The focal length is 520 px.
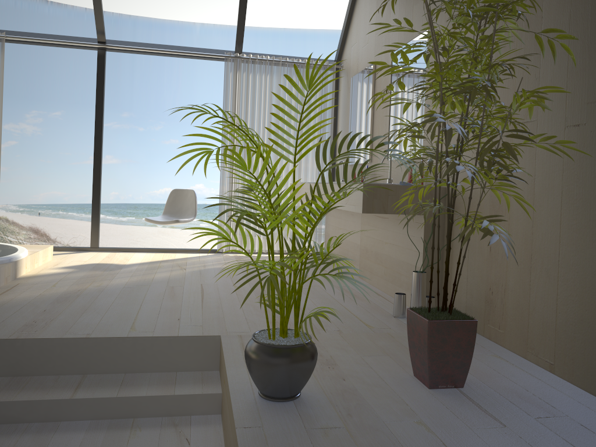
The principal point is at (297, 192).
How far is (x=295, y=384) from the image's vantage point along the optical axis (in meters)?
1.73

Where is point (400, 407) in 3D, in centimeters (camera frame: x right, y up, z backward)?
(35, -73, -176)

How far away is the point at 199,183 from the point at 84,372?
1331cm

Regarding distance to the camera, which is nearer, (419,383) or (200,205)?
(419,383)

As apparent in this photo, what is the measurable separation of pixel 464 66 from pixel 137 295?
2.47 metres

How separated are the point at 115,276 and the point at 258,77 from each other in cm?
258

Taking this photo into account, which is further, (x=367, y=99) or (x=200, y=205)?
(x=200, y=205)

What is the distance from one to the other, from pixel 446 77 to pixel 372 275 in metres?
2.38

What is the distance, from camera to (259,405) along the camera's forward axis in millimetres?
1731

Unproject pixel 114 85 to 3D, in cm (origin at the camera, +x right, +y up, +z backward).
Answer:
(-528, 308, -1485)

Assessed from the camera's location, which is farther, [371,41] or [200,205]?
[200,205]

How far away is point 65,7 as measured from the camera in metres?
14.3

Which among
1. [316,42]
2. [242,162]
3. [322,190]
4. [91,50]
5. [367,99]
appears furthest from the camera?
[316,42]

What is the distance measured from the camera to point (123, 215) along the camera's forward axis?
15025 mm

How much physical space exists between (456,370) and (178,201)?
367cm

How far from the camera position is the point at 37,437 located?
1982 millimetres

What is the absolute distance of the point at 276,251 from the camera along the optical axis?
5482mm

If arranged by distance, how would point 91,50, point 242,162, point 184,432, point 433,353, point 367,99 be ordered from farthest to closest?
1. point 91,50
2. point 367,99
3. point 184,432
4. point 433,353
5. point 242,162

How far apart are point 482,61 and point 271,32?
14550 millimetres

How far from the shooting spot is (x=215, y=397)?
2238 mm

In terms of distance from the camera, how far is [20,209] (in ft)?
45.3

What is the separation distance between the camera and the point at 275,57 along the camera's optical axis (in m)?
5.55

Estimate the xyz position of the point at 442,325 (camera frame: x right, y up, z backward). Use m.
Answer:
(0.54, -0.49, -1.91)
